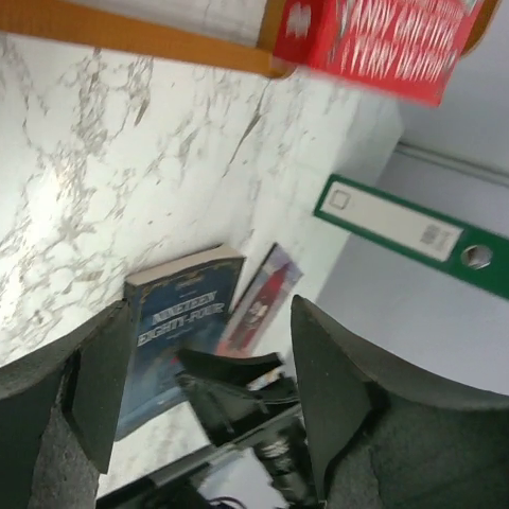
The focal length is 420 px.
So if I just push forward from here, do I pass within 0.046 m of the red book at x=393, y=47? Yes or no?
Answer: No.
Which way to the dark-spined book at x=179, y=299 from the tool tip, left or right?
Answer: left
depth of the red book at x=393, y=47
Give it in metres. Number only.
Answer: 0.162
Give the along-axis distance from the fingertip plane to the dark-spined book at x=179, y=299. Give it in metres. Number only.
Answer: 0.158
